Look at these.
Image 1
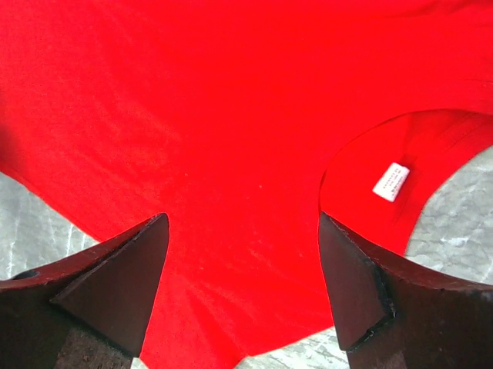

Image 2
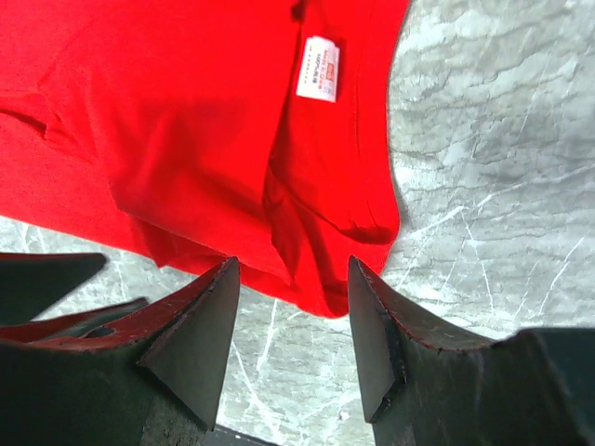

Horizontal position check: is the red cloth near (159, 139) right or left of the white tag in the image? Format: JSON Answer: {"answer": "left"}
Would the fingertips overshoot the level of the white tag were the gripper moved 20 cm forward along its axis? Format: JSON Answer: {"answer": true}
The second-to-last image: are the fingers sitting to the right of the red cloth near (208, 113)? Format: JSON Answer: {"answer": true}
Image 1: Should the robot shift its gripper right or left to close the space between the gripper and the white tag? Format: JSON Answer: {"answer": "right"}
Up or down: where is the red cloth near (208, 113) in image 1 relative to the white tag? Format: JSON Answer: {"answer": "up"}
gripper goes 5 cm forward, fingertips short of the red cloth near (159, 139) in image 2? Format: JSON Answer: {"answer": true}
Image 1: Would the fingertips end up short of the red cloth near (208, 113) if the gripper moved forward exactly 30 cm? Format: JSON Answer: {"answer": false}
